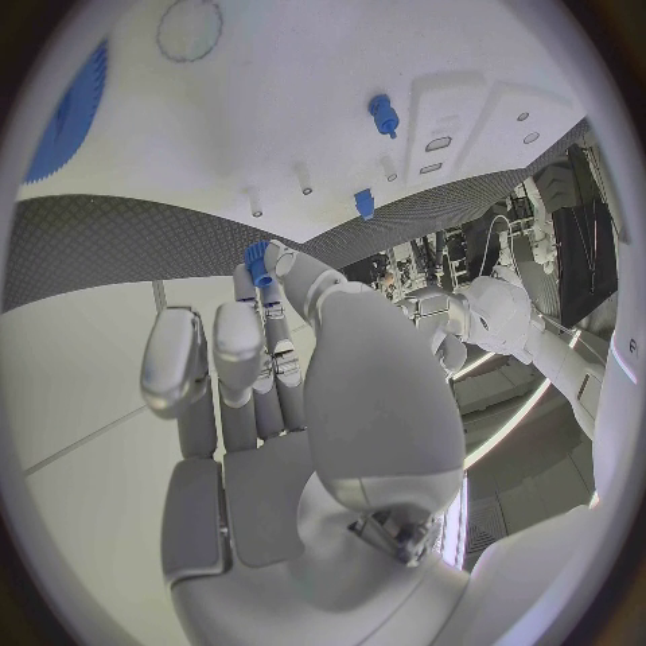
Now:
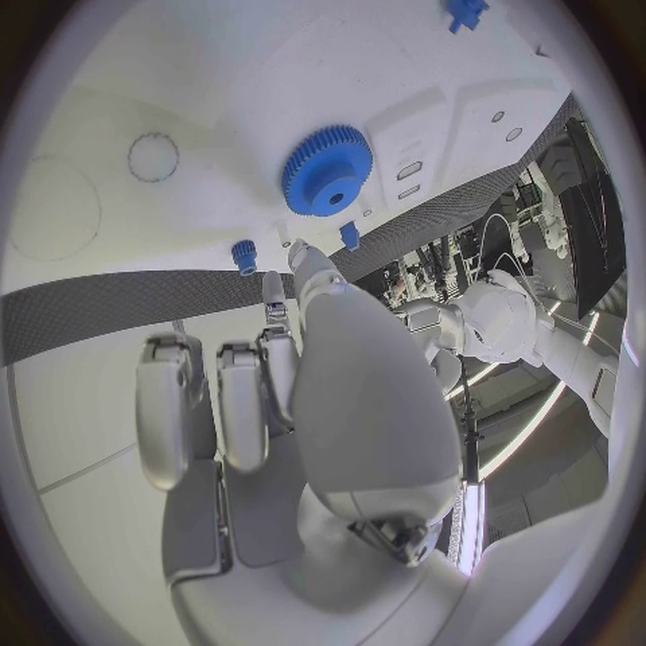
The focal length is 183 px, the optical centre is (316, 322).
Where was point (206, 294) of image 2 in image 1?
[200, 249]
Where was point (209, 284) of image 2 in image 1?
[205, 236]
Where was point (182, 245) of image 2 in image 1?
[186, 168]
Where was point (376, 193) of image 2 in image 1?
[404, 158]
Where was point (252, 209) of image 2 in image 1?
[278, 139]
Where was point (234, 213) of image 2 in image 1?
[257, 138]
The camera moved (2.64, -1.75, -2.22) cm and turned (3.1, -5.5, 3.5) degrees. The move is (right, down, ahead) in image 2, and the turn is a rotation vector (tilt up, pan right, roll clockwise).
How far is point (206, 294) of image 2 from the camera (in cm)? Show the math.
Same point in image 1: (200, 249)
Lens distortion: too large to triangulate
Depth ~ 20.3 cm
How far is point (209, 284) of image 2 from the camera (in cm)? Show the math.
Same point in image 1: (205, 236)
Lens distortion: too large to triangulate
Depth ~ 18.8 cm
